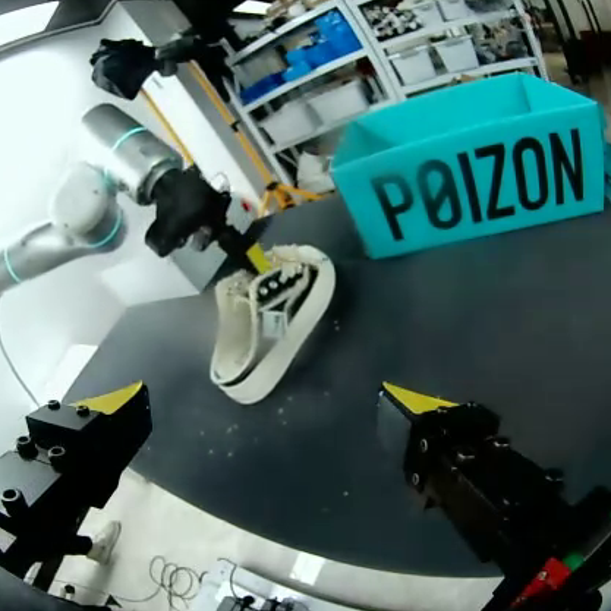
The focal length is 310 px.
**Suppose the teal shoebox gets nudged to the left in the picture; would it end up more centred?**
yes

**A robot computes the horizontal offset from the teal shoebox to the shoe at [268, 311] in image pixels, with x increasing rightward. Is that offset positive or negative?**
negative

**Plotting raw top-origin pixel (x, y) centers on a standard y-up chart, which point sits nearer the chart's bottom, the teal shoebox or the shoe?**
the teal shoebox

**In a Cartesian frame with y pointing up over the image, would subtracting the y of the teal shoebox from the y of the shoe give a positive or negative number?**
negative

